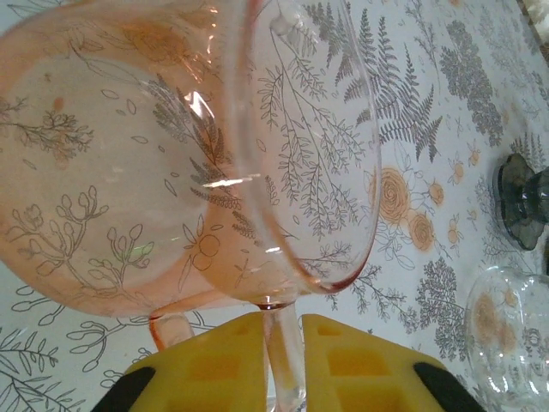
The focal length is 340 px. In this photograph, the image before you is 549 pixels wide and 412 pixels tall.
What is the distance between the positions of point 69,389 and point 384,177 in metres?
0.209

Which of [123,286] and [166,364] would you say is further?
[123,286]

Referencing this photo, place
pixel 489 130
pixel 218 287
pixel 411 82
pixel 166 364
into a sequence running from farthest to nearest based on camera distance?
1. pixel 489 130
2. pixel 411 82
3. pixel 218 287
4. pixel 166 364

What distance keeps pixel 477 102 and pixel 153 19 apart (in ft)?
1.013

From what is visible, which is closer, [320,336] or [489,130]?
[320,336]

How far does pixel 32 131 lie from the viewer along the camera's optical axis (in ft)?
0.397

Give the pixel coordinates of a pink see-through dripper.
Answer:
(171, 154)

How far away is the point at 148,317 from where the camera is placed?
0.138 m

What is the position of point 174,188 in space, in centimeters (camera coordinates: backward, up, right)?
(-14.6, 0.8, -4.5)

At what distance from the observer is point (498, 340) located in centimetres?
29.3

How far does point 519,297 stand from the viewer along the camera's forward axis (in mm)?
324

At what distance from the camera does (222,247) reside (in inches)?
6.02

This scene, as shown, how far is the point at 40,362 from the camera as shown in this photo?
0.118m

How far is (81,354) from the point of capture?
124 millimetres

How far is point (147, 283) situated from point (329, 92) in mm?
154

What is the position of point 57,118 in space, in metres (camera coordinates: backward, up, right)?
(-0.127, 0.034, -0.084)

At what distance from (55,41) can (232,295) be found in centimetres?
12.7

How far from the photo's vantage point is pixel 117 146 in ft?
0.447
